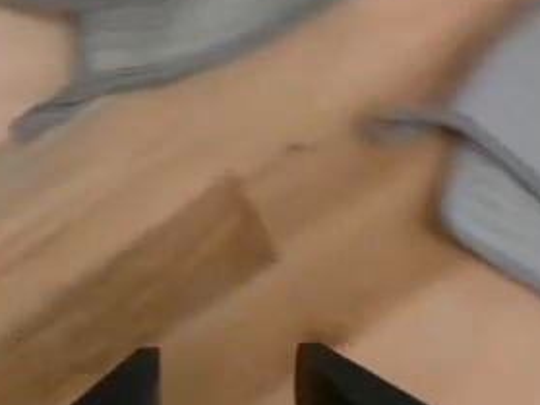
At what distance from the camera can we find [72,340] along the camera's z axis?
0.689ft

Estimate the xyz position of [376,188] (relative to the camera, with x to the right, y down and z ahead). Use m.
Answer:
(0.039, -0.004, 0.251)

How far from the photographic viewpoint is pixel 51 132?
0.205 m

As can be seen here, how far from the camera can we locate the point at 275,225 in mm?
236

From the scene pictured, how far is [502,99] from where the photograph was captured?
266 millimetres

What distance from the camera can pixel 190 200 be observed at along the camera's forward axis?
22.4 cm

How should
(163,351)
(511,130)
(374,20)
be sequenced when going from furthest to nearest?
(511,130), (374,20), (163,351)

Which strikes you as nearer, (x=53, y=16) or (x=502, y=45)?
(x=53, y=16)

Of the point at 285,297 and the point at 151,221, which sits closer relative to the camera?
the point at 151,221

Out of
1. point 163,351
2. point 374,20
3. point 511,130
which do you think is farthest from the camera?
point 511,130

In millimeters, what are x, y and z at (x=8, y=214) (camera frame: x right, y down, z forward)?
(-88, 4, 201)

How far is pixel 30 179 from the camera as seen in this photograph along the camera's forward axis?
0.203 meters

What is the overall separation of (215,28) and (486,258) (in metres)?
0.142

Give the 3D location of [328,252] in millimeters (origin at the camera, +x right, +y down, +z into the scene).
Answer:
(21, 20, 244)

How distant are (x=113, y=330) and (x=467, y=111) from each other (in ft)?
0.522

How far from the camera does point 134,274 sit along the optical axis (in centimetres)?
21.7

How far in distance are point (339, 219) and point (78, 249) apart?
9.9 cm

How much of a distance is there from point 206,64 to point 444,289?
0.428 feet

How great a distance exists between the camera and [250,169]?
9.11 inches

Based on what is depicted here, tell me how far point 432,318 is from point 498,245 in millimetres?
40

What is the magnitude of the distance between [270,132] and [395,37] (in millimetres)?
60

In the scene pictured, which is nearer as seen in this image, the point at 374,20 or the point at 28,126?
the point at 28,126

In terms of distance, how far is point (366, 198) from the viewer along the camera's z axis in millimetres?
249
